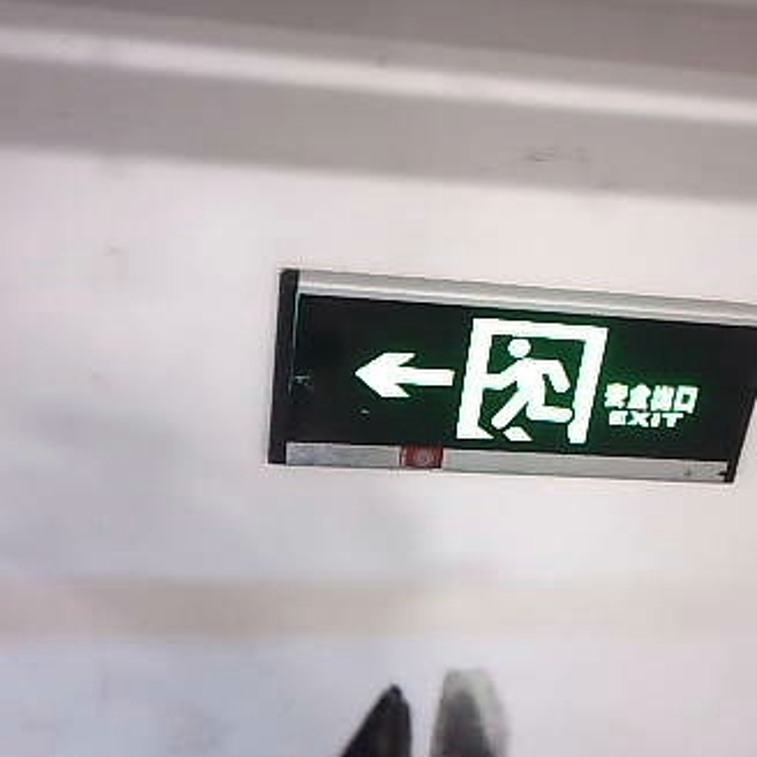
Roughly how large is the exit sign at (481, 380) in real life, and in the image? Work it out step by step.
Actual size ≈ 38.3 cm
Endpoints: (277, 366), (754, 401)
Apparent size = sqrt((754 - 277)^2 + (401 - 366)^2) = 478 px
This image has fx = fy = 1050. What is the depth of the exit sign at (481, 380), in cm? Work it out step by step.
Depth = focal length * actual size / apparent size = 1050 * 38.3 / 478 = 84.1 cm
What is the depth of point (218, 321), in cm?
75.9
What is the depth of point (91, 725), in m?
0.921
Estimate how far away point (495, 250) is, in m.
0.766
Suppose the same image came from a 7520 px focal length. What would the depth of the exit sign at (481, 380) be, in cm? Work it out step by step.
Depth = focal length * actual size / apparent size = 7520 * 38.3 / 478 = 602.5 cm
